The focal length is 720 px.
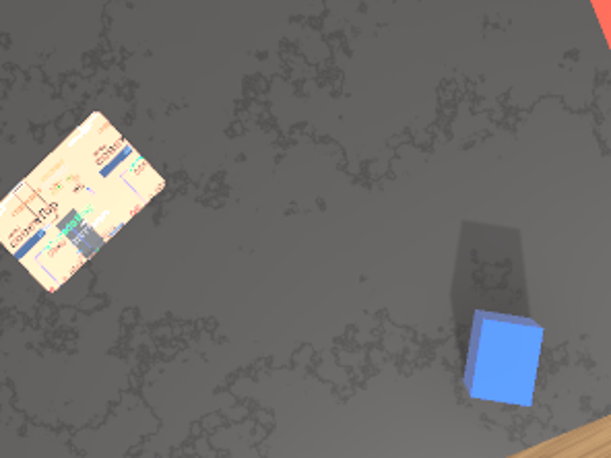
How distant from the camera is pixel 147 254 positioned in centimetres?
39.3

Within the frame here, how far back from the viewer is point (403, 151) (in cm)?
37.7

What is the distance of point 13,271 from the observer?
40.1 centimetres

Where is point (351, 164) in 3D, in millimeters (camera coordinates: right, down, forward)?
(25, -35, 380)

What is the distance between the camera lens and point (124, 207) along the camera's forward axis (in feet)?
1.29

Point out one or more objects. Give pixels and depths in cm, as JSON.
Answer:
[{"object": "card", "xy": [73, 201], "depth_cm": 39.5}, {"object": "block", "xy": [502, 357], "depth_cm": 34.6}]

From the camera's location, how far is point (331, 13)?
37.8 cm

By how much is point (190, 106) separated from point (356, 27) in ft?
0.32

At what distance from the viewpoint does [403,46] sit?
0.38 metres

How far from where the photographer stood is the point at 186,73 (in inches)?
15.23

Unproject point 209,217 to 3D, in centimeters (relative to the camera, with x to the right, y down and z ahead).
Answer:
(-5.0, -0.6, 38.9)

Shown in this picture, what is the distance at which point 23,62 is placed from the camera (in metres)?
0.40
